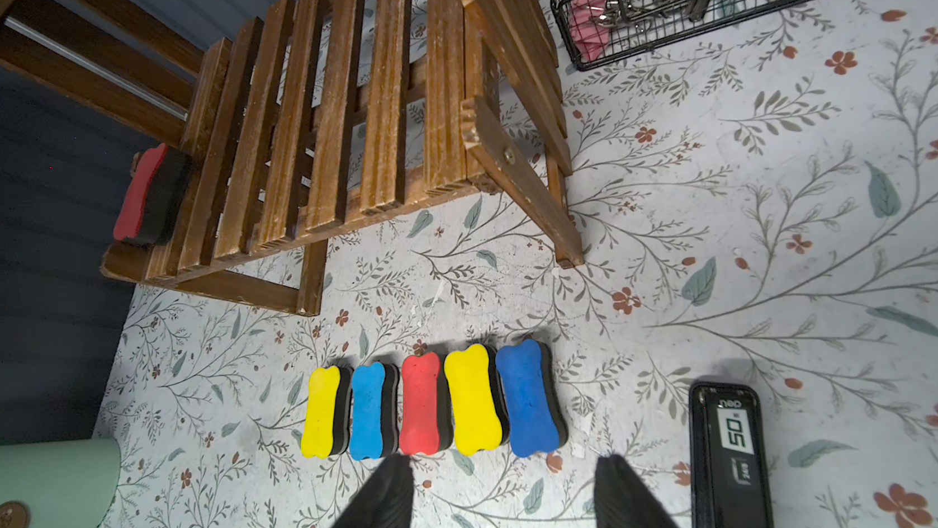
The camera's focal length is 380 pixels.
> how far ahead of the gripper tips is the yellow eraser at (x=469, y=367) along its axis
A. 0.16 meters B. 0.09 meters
A
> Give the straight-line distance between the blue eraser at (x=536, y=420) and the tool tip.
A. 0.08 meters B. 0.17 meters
B
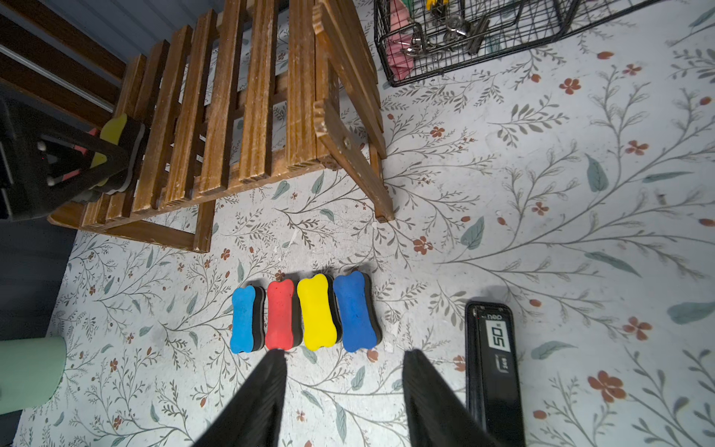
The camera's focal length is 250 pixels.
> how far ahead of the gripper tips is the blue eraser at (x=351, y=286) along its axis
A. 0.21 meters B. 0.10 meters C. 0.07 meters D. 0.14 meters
D
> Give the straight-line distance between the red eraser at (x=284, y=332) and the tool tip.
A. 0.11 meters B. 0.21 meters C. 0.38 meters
B
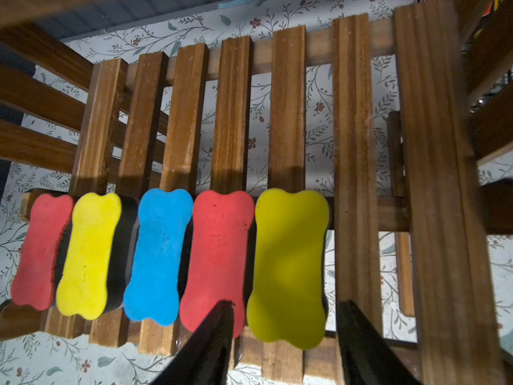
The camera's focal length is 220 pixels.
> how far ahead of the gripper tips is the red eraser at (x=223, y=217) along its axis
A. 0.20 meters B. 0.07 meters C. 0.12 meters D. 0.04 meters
D
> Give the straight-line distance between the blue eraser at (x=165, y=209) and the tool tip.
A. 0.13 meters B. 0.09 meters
B
